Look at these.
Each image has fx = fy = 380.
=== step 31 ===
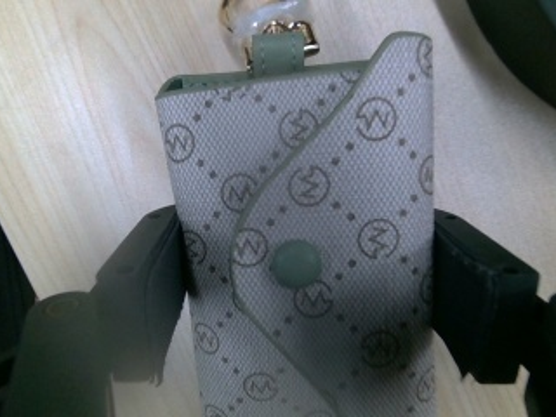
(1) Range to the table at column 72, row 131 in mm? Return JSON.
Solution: {"estimate_mm": 136}
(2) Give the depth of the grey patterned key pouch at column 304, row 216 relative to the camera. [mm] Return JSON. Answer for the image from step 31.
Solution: {"estimate_mm": 76}
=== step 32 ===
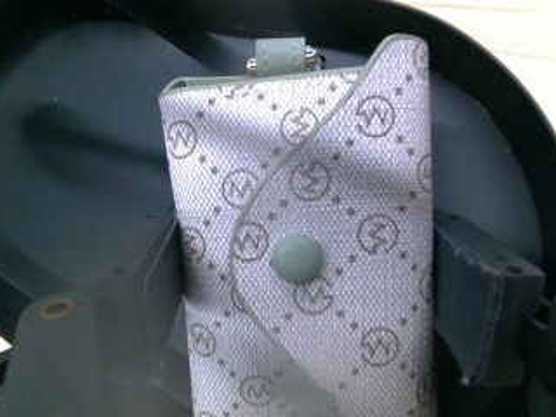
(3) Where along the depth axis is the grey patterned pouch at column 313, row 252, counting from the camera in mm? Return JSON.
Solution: {"estimate_mm": 78}
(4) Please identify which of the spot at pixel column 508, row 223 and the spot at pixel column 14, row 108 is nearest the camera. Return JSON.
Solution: {"estimate": "spot at pixel column 508, row 223"}
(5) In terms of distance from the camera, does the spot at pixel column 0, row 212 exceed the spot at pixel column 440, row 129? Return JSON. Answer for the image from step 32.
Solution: {"estimate": true}
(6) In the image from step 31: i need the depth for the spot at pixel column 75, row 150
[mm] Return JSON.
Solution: {"estimate_mm": 138}
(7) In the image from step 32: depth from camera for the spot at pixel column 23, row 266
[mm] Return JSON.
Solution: {"estimate_mm": 190}
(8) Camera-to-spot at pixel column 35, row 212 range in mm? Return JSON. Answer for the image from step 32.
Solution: {"estimate_mm": 190}
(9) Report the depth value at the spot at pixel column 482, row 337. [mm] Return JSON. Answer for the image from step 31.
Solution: {"estimate_mm": 69}
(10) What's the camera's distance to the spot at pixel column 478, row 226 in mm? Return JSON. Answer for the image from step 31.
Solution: {"estimate_mm": 122}
